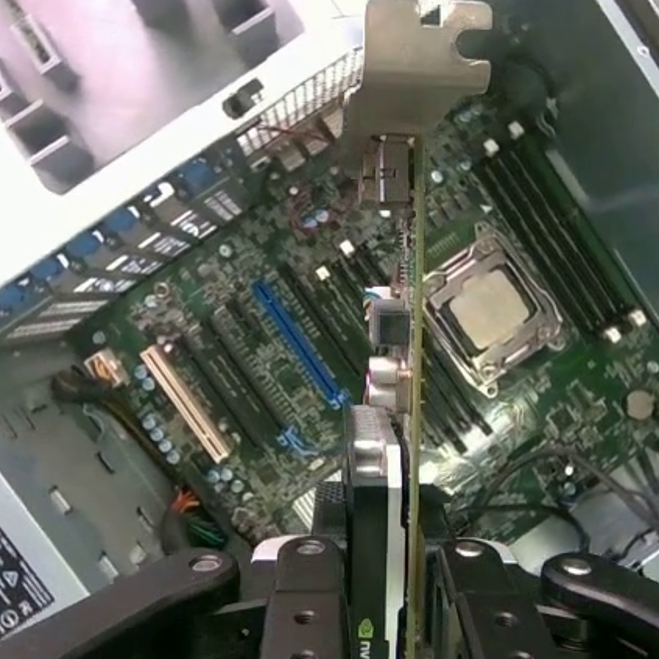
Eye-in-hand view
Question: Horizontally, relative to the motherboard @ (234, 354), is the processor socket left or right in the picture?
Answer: right

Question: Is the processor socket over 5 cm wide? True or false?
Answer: true

